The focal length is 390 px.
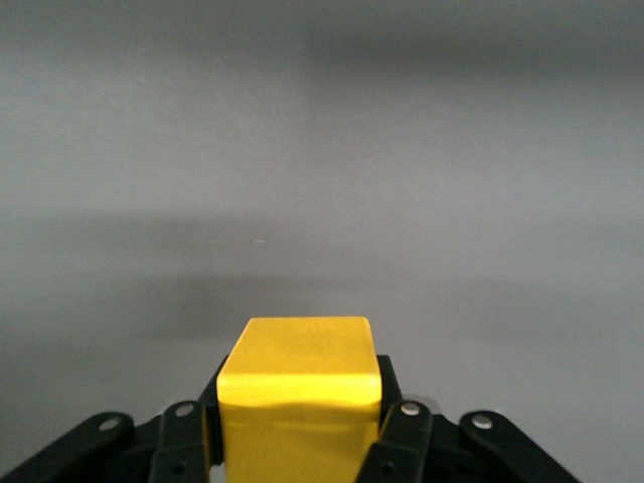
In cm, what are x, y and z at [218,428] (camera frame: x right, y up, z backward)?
(-3.4, -6.0, -12.6)

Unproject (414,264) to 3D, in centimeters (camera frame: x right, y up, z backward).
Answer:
(8.0, -1.9, -34.9)

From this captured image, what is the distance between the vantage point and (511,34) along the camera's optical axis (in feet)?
1.007

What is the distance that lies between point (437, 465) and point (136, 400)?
1.182 feet

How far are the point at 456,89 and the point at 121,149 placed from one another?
0.921 ft

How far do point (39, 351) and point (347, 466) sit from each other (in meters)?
0.371

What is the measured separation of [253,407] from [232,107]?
0.861 ft

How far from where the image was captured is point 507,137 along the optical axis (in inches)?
12.80

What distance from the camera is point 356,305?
35.8cm

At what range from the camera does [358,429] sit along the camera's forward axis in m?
0.114

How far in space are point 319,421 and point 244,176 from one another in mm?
250

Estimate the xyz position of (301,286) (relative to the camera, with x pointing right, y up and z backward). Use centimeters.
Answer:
(-2.1, -3.9, -35.2)

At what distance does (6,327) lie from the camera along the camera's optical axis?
1.172 feet

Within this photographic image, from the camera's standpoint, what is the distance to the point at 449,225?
0.342 meters

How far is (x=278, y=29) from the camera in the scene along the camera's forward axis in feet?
0.994

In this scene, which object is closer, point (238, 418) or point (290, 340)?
point (238, 418)

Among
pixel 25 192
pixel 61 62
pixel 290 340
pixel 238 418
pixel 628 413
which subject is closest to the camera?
pixel 238 418

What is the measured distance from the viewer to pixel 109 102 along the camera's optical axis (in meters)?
0.313

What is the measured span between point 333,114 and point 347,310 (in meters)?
0.173

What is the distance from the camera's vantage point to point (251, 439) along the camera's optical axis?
0.115 metres

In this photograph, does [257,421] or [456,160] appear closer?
[257,421]

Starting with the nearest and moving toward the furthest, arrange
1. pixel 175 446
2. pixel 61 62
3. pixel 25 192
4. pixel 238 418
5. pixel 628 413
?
pixel 175 446 → pixel 238 418 → pixel 61 62 → pixel 25 192 → pixel 628 413

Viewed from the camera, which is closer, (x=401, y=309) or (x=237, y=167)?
(x=237, y=167)
